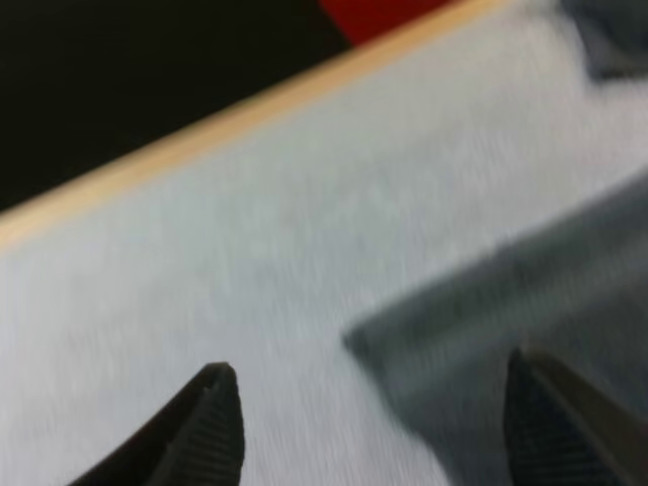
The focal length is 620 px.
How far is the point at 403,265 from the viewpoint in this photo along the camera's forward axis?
0.415 meters

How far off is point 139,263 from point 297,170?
14.0cm

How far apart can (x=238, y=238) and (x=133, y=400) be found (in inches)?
5.33

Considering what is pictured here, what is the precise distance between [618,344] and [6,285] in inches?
17.02

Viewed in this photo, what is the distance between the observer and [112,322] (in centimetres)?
43.2

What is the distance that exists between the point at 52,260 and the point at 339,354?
0.819 feet

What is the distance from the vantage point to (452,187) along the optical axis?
0.448 m

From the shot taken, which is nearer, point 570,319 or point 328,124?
point 570,319

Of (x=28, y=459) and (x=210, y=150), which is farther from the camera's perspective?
(x=210, y=150)

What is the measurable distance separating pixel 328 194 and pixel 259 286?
9.1cm

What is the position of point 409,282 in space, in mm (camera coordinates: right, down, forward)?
(47, 19, 406)

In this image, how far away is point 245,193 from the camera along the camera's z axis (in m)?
0.486

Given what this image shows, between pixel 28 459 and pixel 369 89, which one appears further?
pixel 369 89

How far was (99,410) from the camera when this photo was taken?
1.284 feet

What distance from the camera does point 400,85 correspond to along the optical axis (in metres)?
0.529

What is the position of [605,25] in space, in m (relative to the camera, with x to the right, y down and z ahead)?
(0.216, -0.184, 0.501)

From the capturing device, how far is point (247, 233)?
460mm

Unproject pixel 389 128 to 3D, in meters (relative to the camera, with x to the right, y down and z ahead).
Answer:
(0.041, -0.102, 0.499)

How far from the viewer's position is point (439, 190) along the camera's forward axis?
0.449m

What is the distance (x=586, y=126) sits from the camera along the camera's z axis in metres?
0.458

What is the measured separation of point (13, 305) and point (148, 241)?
107 millimetres
